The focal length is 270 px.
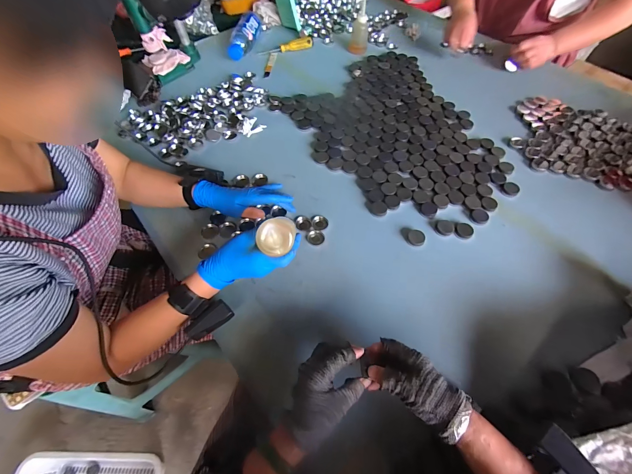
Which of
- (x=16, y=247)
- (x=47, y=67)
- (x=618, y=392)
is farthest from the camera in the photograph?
(x=618, y=392)

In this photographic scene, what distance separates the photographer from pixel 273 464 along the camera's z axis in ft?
1.08

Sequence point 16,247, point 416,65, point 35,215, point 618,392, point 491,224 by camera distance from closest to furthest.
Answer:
point 16,247
point 35,215
point 618,392
point 491,224
point 416,65

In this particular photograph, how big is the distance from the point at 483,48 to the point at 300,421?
3.813ft

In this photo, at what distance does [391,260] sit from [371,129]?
36.4 cm

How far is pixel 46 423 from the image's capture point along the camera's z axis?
104.1 cm

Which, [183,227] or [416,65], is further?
[416,65]

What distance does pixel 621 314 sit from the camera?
0.47 m

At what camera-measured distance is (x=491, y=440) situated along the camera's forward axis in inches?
11.57

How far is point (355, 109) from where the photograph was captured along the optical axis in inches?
29.14

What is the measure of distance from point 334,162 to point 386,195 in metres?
0.15

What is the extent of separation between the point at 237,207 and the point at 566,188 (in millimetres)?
715

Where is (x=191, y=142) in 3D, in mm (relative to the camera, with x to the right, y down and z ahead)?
(-315, -237, 690)

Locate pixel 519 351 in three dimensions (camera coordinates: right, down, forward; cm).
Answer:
(33.4, 18.8, 44.8)

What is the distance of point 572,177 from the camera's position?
24.70 inches

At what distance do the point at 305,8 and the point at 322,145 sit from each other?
0.61 meters

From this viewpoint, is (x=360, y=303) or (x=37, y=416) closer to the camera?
(x=360, y=303)

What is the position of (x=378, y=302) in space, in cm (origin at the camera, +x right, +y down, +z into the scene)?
(11.6, 11.9, 50.3)

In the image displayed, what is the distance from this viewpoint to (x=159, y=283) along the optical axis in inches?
21.24

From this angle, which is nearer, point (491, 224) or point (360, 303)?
point (360, 303)

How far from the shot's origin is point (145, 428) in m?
0.95

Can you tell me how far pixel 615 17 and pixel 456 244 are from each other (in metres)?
0.85

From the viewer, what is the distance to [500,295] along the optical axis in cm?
49.5
